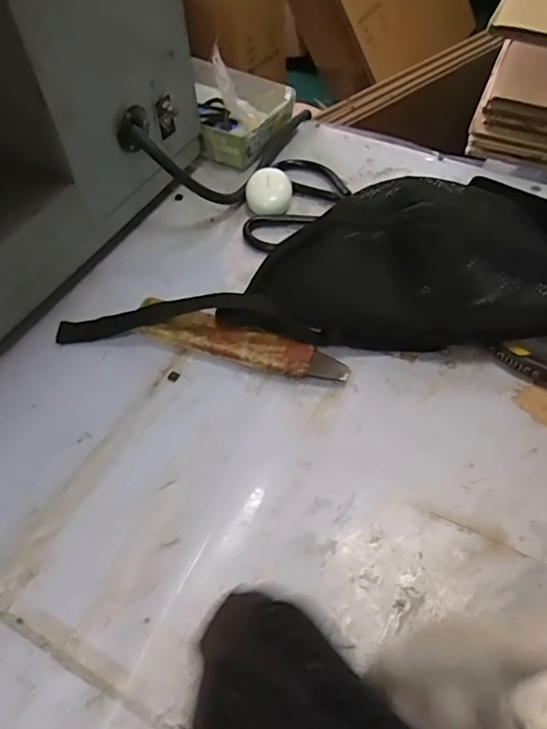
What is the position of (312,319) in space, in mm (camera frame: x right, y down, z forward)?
(33, -38, 444)

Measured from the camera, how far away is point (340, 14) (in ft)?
6.258

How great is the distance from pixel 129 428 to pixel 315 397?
14.6cm

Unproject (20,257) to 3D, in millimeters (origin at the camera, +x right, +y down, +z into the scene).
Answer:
(-195, -83, 403)

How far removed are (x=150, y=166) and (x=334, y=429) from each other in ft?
1.024

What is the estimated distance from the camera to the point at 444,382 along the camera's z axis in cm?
41.5

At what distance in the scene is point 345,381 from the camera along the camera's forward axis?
411mm

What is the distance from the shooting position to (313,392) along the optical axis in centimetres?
41.4

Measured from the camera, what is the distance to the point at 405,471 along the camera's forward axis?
370 mm

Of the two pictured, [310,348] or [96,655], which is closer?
[96,655]

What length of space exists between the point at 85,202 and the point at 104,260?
0.074 m

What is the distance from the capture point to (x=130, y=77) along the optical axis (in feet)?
1.468

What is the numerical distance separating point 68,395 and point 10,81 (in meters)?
0.236

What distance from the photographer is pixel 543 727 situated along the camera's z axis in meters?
0.177

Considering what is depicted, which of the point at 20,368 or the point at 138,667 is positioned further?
the point at 20,368

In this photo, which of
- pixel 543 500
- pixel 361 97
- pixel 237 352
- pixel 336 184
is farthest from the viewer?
pixel 361 97

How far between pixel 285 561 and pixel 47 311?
30.6cm

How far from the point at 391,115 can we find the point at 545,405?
72.0 centimetres

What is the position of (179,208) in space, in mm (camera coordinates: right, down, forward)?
(-100, -165, 553)

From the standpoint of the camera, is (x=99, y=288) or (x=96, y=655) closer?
(x=96, y=655)

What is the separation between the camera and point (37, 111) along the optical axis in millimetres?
391

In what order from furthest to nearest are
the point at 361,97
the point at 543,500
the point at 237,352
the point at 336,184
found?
the point at 361,97
the point at 336,184
the point at 237,352
the point at 543,500

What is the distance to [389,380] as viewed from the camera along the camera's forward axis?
0.419 m
